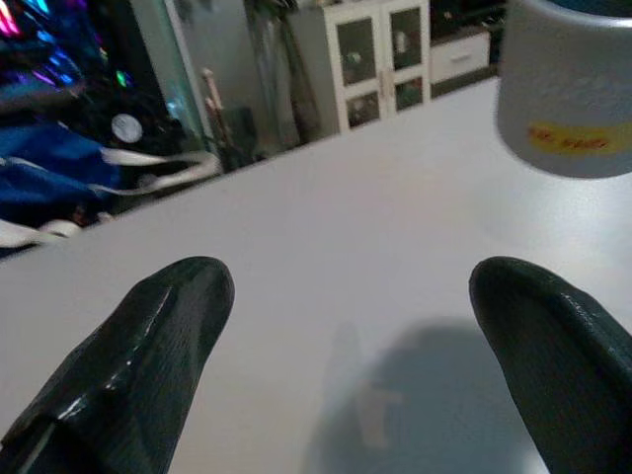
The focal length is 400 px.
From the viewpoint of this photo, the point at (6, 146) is 59.5 centimetres away.
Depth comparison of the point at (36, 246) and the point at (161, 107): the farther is the point at (161, 107).
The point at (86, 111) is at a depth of 81.1 centimetres.
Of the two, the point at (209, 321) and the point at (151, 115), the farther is the point at (151, 115).
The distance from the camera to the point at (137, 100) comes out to 85.7 centimetres.
